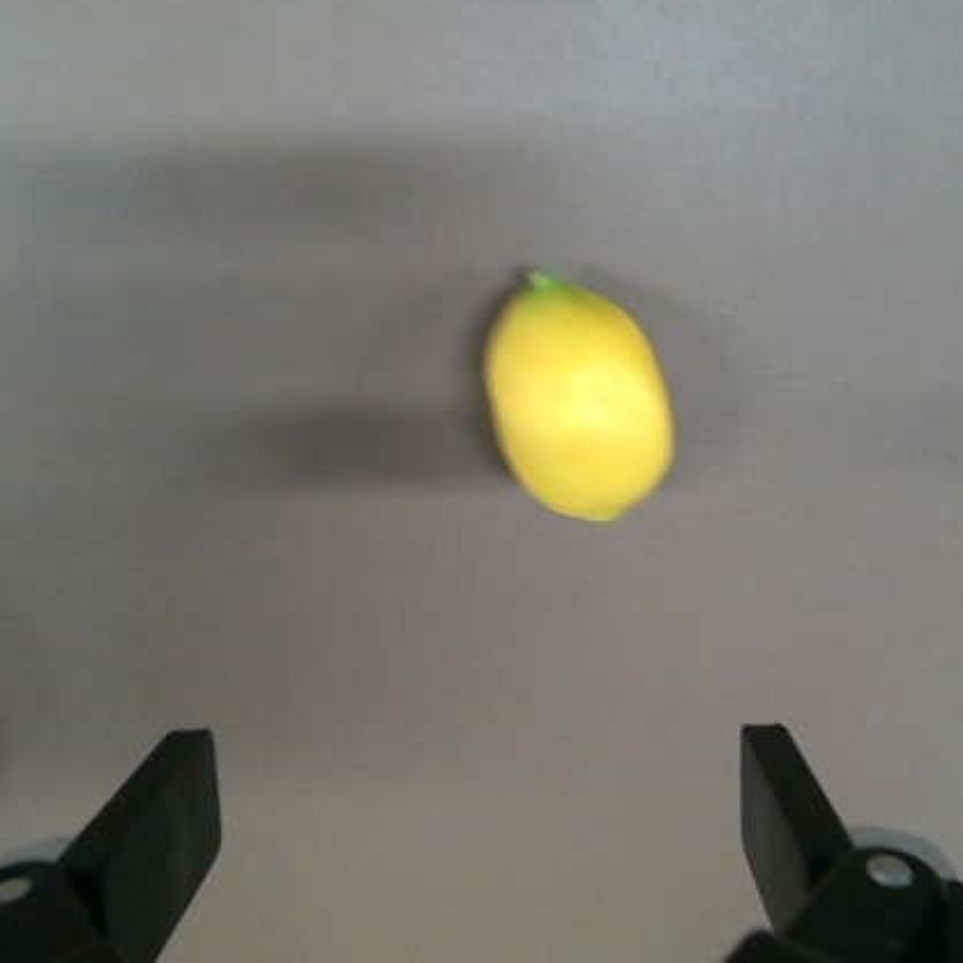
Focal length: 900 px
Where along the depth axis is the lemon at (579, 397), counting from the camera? 11.7 inches
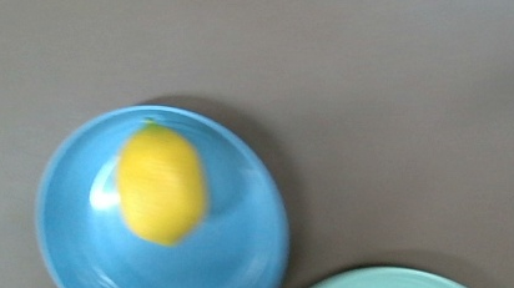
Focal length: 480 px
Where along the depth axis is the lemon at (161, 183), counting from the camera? 12.6 inches
